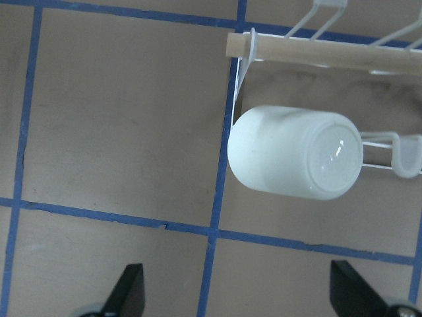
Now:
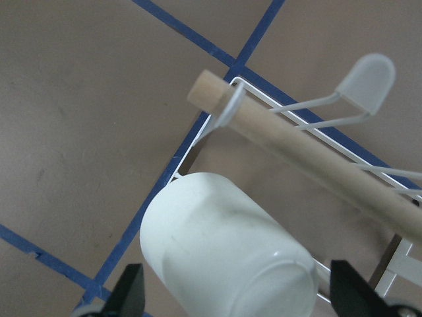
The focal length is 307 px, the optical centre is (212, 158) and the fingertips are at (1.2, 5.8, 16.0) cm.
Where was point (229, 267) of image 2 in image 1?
[295, 143]
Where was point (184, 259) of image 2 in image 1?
[266, 157]
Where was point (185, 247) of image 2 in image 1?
[264, 150]
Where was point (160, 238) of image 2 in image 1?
[245, 156]
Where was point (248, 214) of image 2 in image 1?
[294, 112]
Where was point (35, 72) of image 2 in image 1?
[103, 103]
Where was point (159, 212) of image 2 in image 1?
[237, 141]
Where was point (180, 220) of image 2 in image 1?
[253, 138]
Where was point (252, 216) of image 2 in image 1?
[297, 112]
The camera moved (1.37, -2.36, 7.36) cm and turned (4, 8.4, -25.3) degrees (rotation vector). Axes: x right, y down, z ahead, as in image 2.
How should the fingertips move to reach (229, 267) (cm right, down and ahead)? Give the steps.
Same point in image 1: (295, 143)
Lens distortion: small
Without the rotation = (295, 143) rotated by (-4, -8.4, 25.3) degrees = (244, 190)
Disparity in y = 190 - 267 = -77 px
Pixels from centre = 190 - 158 = 32 px
Depth = (focal length × move down - pixels from centre × move ahead) / disparity = (307 × (-2.36) - 32 × 7.36) / (-77) = (-724.52 - 235.52) / (-77) = -960.04 / (-77) = 12.5 cm
Right of the camera = (x - centre x) × depth / focal length = (229 - 212) × 12.5 / 307 = 0.7 cm
Down from the camera = (y - centre y) × depth / focal length = (267 - 158) × 12.5 / 307 = 4.4 cm
Offset = (right, down, depth) - fingertips = (0.7, 4.4, 12.5) - (1.2, 5.8, 16.0) = (-0.5, -1.4, -3.5) cm
Would the fingertips close on that exact spot? maybe
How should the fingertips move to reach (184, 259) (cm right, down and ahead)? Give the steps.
Same point in image 1: (266, 157)
Lens distortion: small
Without the rotation = (266, 157) rotated by (-4, -8.4, 25.3) degrees = (213, 191)
Disparity in y = 191 - 259 = -68 px
Pixels from centre = 191 - 158 = 33 px
Depth = (focal length × move down - pixels from centre × move ahead) / disparity = (307 × (-2.36) - 33 × 7.36) / (-68) = (-724.52 - 242.88) / (-68) = -967.4 / (-68) = 14.2 cm
Right of the camera = (x - centre x) × depth / focal length = (184 - 212) × 14.2 / 307 = -1.3 cm
Down from the camera = (y - centre y) × depth / focal length = (259 - 158) × 14.2 / 307 = 4.7 cm
Offset = (right, down, depth) - fingertips = (-1.3, 4.7, 14.2) - (1.2, 5.8, 16.0) = (-2.5, -1.1, -1.8) cm
Would the fingertips close on that exact spot? maybe
